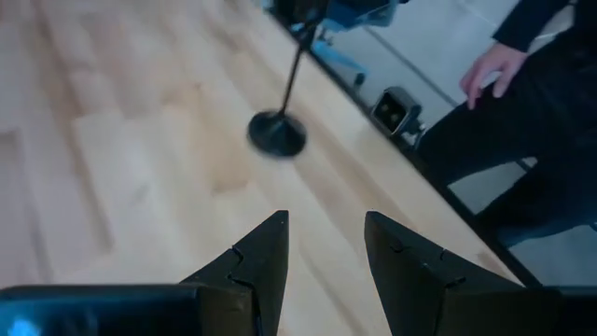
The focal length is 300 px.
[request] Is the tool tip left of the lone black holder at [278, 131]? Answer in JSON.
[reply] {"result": false}
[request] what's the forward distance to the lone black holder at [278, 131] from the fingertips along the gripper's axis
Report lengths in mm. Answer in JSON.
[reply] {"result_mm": 225}
